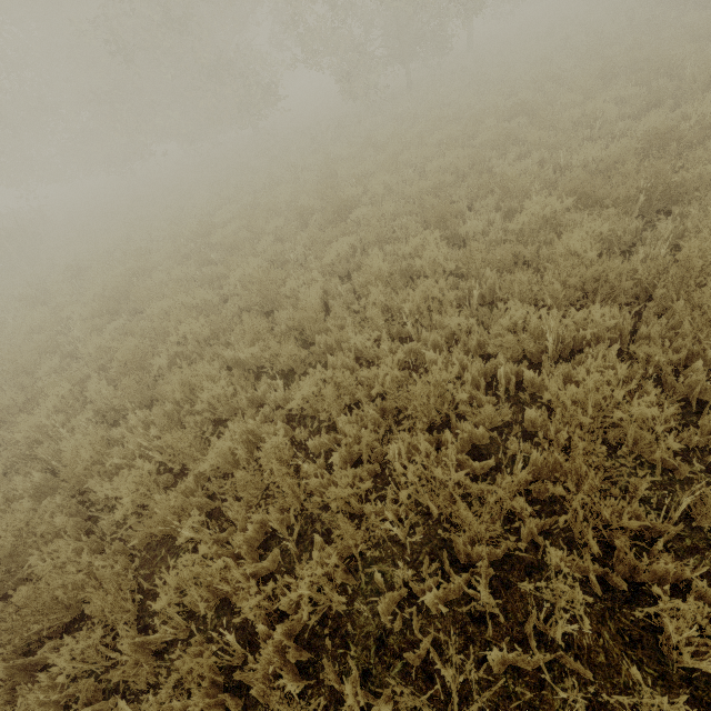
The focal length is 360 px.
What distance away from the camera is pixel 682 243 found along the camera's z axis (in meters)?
3.76

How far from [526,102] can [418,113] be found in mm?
4384

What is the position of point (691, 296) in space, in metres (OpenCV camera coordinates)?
(3.44, -0.61, 3.64)

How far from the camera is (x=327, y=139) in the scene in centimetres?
1552

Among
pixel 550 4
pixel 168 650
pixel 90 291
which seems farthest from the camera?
pixel 550 4

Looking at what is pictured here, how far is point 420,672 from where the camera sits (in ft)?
7.86

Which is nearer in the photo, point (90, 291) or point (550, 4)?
point (90, 291)

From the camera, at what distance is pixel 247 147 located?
19875mm

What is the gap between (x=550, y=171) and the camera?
651cm

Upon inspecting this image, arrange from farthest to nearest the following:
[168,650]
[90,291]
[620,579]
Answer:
[90,291], [168,650], [620,579]

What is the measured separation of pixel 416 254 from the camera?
19.4 feet

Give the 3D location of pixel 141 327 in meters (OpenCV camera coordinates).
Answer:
(-4.47, -0.59, 7.43)

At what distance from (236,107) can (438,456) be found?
21.3 m

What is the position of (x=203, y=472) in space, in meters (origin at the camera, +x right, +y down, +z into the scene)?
(-1.66, 1.28, 3.88)

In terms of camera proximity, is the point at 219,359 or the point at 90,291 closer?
the point at 219,359

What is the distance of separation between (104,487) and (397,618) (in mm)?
3422

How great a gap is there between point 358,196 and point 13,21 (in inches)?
957

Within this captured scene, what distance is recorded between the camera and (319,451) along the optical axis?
3.98 metres

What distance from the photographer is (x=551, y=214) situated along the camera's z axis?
518 cm

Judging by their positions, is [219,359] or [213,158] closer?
[219,359]

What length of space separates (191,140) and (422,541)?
24.4 m

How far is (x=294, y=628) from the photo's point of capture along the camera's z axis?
2.72m

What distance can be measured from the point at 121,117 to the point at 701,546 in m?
25.1
